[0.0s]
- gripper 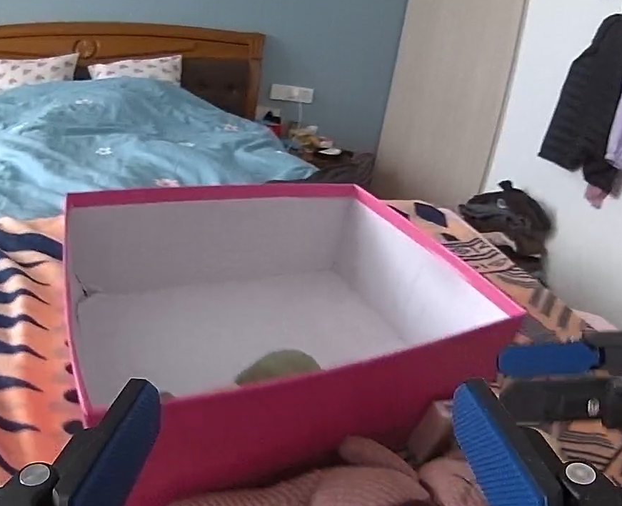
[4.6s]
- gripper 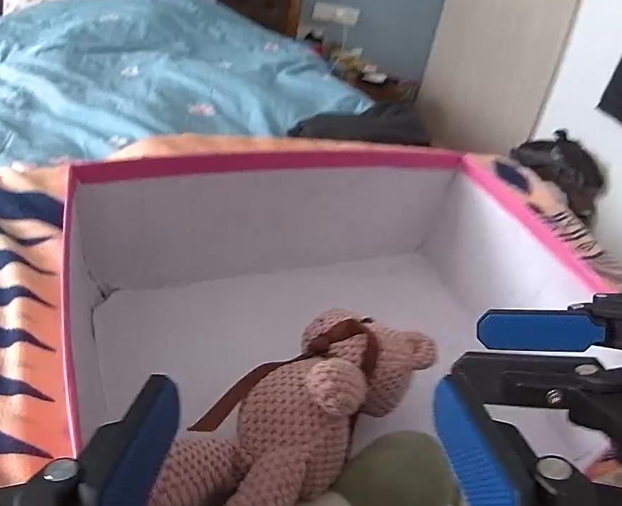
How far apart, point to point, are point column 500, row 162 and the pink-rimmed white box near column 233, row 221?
Estimated: 48.8 cm.

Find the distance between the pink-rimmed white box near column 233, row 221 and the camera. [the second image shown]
29.0 cm.

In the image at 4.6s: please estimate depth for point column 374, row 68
Estimated at 213.6 cm.

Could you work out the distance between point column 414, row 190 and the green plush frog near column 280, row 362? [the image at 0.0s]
About 224.2 cm.

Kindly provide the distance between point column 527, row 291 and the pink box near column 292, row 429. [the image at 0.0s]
Roughly 47.2 cm.

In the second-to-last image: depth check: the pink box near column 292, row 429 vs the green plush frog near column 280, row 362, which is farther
My answer is the green plush frog.

